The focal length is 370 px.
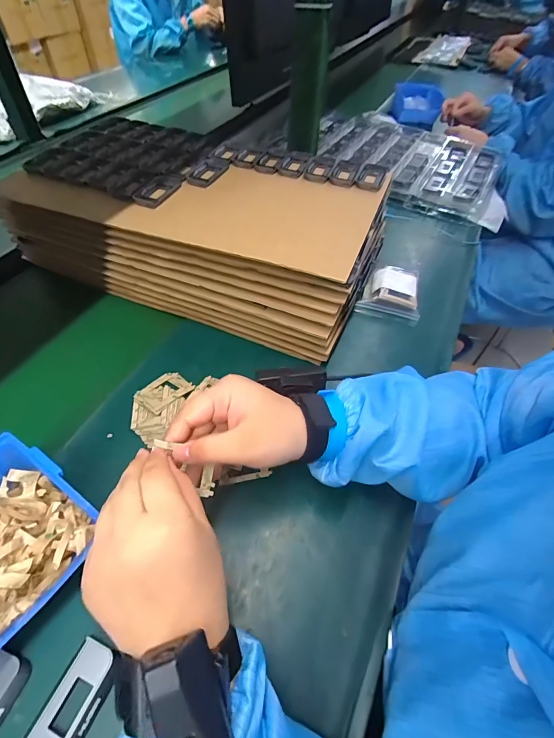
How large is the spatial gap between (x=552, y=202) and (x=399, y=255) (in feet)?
1.395

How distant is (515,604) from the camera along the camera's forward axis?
0.227 metres

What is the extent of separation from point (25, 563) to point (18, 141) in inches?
38.34

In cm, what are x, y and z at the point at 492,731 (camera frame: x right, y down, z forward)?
(11.2, 18.9, 19.3)

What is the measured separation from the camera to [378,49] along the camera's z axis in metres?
1.647

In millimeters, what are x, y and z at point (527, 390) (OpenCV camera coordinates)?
(213, 18, 315)

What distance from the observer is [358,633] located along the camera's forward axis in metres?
0.304

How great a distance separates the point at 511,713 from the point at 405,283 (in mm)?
481

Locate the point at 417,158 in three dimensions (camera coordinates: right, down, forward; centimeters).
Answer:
(30.4, -45.5, 80.0)

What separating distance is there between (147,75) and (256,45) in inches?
36.66

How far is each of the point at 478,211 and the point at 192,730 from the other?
833mm

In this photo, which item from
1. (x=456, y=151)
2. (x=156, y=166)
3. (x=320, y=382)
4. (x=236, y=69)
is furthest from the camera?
(x=236, y=69)

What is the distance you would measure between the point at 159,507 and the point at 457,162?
2.998ft

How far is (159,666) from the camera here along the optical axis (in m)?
0.174

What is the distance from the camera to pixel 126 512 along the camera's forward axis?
0.229 m

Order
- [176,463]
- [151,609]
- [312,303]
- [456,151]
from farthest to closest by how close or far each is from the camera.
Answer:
[456,151], [312,303], [176,463], [151,609]

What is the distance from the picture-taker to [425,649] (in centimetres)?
25.6

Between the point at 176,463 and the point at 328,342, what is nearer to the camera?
the point at 176,463

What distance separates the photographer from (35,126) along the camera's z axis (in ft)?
2.825

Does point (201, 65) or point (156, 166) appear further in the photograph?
point (201, 65)

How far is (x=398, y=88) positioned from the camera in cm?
107.4

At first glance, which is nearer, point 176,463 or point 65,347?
point 176,463

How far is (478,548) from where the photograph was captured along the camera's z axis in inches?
10.83
